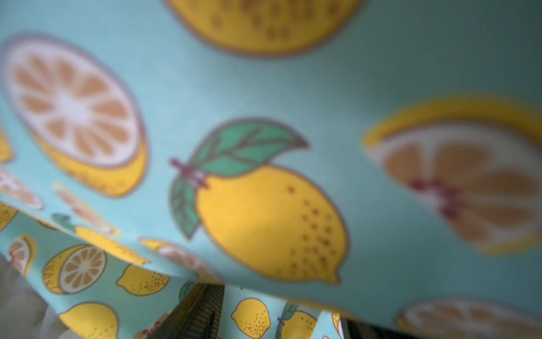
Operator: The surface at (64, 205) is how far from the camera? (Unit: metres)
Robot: roughly 0.069 m
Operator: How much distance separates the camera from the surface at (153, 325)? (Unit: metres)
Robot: roughly 0.110 m
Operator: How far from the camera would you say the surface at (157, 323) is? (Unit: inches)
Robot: roughly 4.3 in
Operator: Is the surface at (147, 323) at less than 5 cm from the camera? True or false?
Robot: false
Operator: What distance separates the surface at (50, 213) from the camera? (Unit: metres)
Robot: roughly 0.074 m
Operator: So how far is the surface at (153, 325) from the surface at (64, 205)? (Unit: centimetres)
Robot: roughly 8.4 cm
